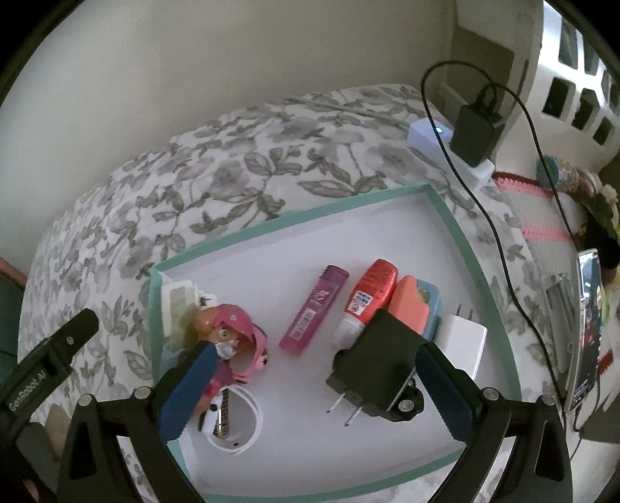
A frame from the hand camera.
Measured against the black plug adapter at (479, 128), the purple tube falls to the left in the image.
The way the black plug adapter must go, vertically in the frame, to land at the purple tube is down.
